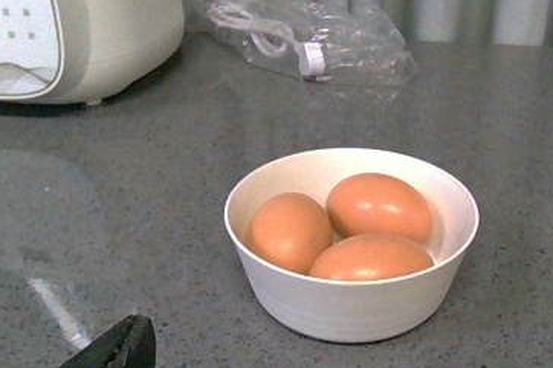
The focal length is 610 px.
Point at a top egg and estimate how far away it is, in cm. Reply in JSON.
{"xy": [368, 200], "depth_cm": 30.6}
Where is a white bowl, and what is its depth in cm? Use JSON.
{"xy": [318, 307], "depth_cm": 25.2}
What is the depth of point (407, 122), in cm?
49.3
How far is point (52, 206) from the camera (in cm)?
37.4
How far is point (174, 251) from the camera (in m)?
0.334
